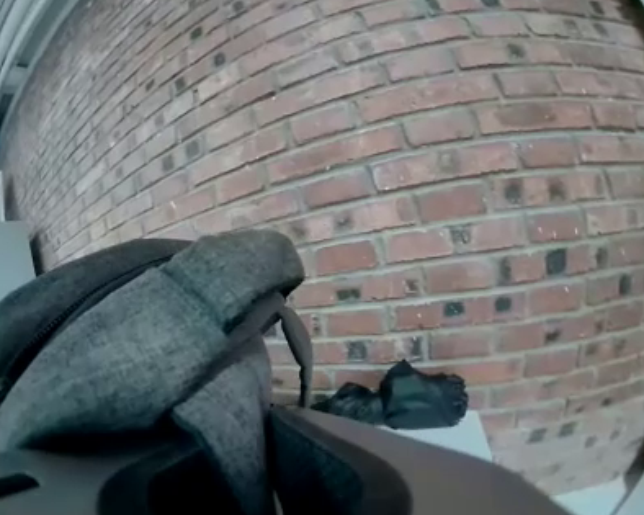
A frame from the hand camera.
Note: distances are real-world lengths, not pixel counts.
The distance from point [438, 435] to point [414, 383] is 0.10 meters.
Point [438, 435] is at a depth of 0.33 meters.
Looking through the camera, point [262, 151] is about 0.44 meters away.
Of point [224, 213] and point [414, 383], the shallower in depth is point [414, 383].
From the viewpoint of this photo, point [281, 146] is 0.43 meters away.
Out of point [478, 424] and point [85, 223], closest to the camera is point [478, 424].
